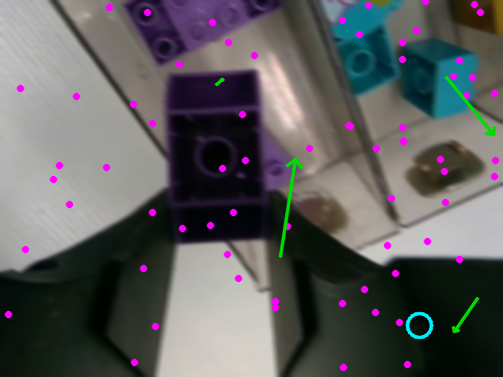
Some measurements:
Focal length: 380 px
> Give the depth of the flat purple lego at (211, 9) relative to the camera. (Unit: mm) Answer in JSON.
{"estimate_mm": 161}
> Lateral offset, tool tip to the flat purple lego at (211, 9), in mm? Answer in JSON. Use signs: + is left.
{"left_mm": 5}
